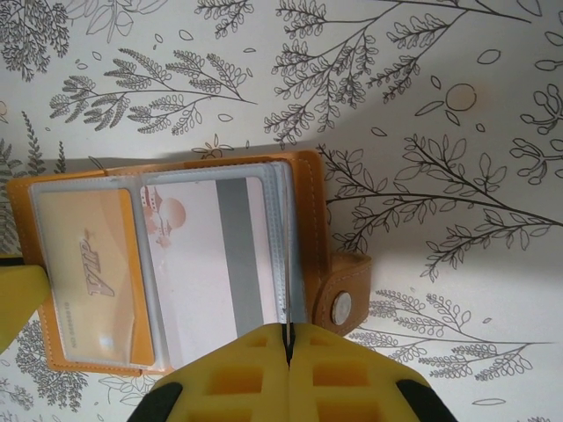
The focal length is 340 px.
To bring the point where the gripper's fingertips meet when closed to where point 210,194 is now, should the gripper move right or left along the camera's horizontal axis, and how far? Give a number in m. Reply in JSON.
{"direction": "left", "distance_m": 0.029}

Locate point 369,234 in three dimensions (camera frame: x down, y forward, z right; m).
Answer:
(0.009, 0.130, 0.032)

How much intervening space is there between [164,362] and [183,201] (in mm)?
81

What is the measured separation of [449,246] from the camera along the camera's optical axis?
122mm

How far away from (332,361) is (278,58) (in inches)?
4.18

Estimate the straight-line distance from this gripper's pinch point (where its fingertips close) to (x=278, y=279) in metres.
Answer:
0.039

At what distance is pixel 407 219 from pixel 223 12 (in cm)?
10.5

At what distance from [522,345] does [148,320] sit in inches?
5.97

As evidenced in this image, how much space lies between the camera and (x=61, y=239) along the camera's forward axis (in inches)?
6.47

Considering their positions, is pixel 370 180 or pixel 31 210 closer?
pixel 370 180

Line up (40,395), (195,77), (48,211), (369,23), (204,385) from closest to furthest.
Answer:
(204,385) < (369,23) < (195,77) < (48,211) < (40,395)

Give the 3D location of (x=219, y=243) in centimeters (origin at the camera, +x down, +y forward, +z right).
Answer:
(1.3, 13.6, -2.6)

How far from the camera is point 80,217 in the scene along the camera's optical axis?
0.158 metres

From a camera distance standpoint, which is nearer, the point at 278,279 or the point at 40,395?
the point at 278,279

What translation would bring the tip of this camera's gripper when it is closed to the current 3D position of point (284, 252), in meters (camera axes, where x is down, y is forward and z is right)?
(-0.020, 0.032, -0.001)

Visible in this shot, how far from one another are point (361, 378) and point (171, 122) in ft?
0.410

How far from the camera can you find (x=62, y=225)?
0.531 feet

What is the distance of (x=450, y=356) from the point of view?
0.129 meters

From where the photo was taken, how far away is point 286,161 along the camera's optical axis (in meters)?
0.123

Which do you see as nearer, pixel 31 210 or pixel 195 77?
pixel 195 77

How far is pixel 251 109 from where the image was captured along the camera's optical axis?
13.6cm

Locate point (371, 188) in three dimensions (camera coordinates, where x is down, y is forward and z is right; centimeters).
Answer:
(-0.8, 12.7, 3.2)

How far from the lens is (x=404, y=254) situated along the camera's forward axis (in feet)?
0.418

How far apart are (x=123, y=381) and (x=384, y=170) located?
0.181 meters

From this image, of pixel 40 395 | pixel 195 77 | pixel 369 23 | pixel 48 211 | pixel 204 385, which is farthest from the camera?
pixel 40 395

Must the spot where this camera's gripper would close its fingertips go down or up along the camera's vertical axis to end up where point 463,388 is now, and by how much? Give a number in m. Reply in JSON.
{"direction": "down", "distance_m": 0.032}

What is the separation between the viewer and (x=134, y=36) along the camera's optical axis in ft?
0.480
